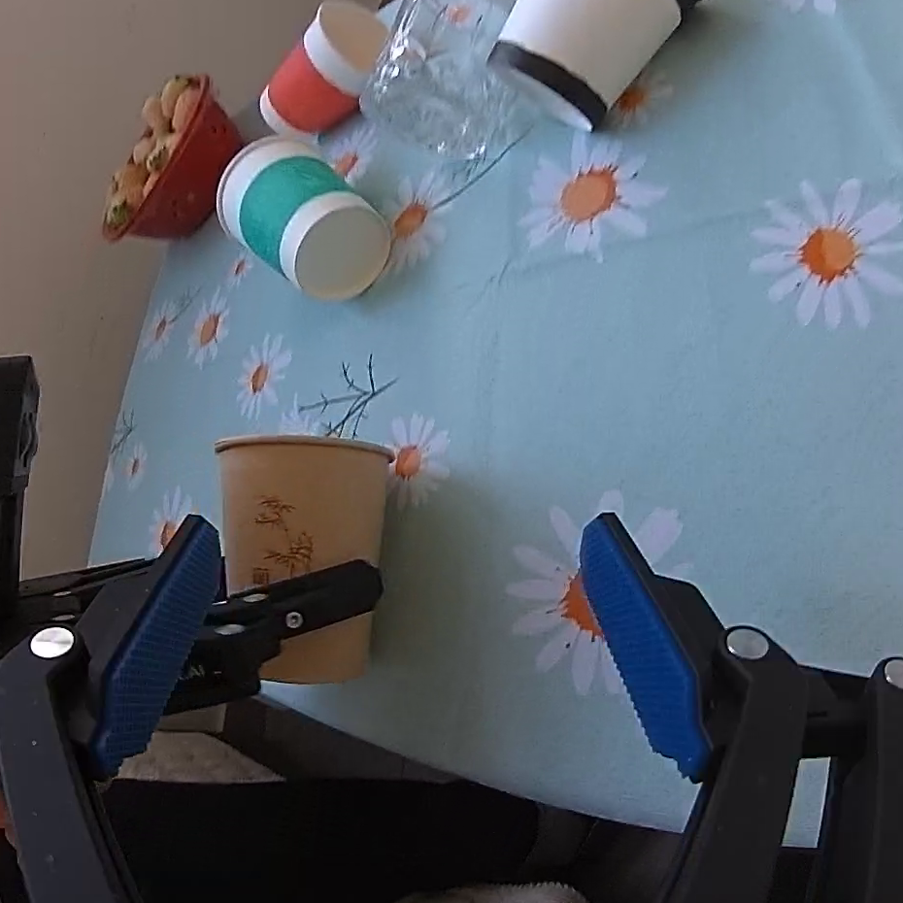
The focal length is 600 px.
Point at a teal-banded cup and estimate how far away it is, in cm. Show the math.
Pixel: (284, 204)
Opposite edges: (264, 261), (343, 178)
Apparent span = sqrt((343 - 264)^2 + (261 - 178)^2) = 115 px
Actual span ≈ 5.8 cm
Distance = focal length * actual span / apparent span = 600 * 5.8 / 115 = 30.3 cm
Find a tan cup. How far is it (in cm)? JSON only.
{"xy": [301, 498], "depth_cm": 19.8}
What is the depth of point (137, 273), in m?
0.831
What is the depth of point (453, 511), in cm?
22.6
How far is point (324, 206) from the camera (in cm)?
27.7
